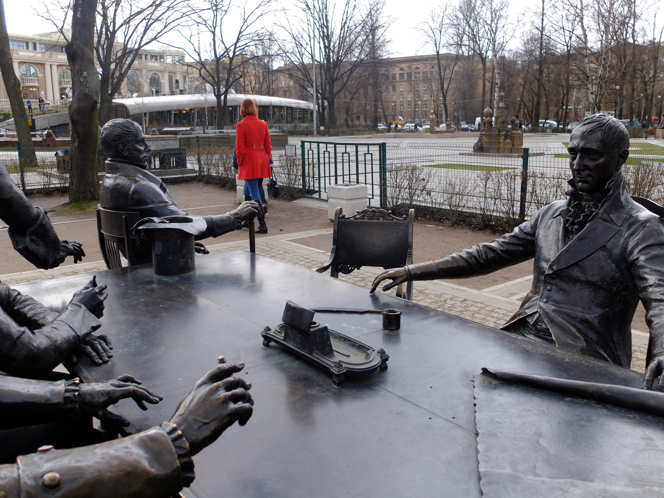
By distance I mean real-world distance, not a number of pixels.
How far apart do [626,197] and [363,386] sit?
58.7 inches

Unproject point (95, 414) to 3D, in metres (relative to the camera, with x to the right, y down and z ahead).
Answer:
(-0.68, 0.48, 1.59)

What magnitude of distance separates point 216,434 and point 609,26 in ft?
106

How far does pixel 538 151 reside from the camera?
12054mm

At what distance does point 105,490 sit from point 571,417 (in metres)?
1.27

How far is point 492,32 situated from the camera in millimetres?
45063

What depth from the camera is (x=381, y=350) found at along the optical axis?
2.11 m

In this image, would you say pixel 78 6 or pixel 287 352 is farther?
pixel 78 6

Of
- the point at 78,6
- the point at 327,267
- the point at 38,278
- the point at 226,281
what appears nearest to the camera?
the point at 226,281

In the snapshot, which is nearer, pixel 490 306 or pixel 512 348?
pixel 512 348

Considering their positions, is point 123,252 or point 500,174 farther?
point 500,174

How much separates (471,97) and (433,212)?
207 ft

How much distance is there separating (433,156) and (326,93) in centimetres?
4118

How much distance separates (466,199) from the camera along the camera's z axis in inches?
386

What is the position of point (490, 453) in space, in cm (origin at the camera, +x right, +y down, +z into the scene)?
(42, 54, 147)

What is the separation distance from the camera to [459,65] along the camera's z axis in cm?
7063

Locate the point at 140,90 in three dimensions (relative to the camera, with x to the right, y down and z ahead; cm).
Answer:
(-2553, -2106, 7341)

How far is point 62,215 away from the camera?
1115 centimetres

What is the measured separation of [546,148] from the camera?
11.0m

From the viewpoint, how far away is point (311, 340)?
2108mm

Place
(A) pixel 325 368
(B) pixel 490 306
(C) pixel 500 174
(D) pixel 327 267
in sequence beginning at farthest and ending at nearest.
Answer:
(C) pixel 500 174 > (B) pixel 490 306 > (D) pixel 327 267 > (A) pixel 325 368

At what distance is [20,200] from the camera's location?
3.06 meters

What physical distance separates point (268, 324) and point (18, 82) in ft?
50.2
